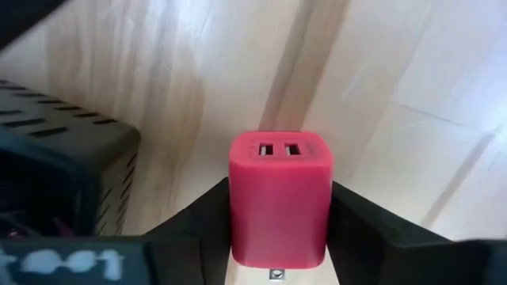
What's the end-to-end length of the red-pink charger, in millimetres?
=> I make the red-pink charger about 49 mm.
the red-pink charger how wide
(in millimetres)
=> I'd put it at 32 mm.
Looking at this photo, what's the depth of the red-pink charger, in millimetres?
=> I'd say 79 mm.
